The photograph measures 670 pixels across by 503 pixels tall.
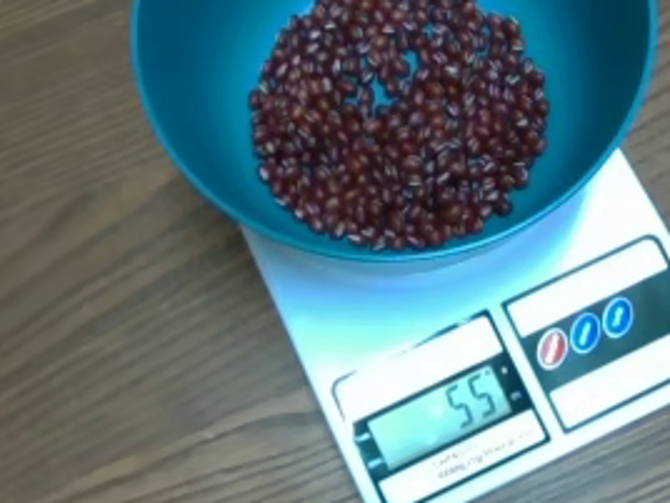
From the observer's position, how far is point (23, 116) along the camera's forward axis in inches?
15.30

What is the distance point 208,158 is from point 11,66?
0.157 m

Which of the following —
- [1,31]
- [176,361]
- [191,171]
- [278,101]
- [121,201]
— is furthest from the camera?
[1,31]

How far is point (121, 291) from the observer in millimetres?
355

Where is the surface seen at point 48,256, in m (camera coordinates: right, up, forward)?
(-0.123, -0.003, 0.364)

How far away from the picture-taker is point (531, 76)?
319 mm

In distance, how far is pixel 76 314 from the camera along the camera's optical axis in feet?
1.162

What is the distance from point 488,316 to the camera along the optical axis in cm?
31.1

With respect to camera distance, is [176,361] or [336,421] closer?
[336,421]

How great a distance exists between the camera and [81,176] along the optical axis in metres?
0.375

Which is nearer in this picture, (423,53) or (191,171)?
(191,171)

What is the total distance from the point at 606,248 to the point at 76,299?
222mm

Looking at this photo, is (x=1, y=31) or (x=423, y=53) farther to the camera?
(x=1, y=31)

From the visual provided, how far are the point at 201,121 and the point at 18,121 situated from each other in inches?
5.04

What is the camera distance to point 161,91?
0.274m

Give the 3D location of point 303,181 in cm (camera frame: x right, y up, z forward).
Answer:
(-1.1, 2.6, 31.1)

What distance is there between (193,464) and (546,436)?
0.141m

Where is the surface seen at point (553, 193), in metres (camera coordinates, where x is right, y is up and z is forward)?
(0.078, 0.020, 0.285)

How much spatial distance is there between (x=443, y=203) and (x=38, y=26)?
0.222m

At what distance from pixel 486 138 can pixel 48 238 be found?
0.194m

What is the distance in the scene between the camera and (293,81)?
32.3 cm

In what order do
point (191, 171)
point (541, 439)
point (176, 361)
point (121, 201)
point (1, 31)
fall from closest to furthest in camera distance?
1. point (191, 171)
2. point (541, 439)
3. point (176, 361)
4. point (121, 201)
5. point (1, 31)

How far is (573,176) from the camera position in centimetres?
27.5
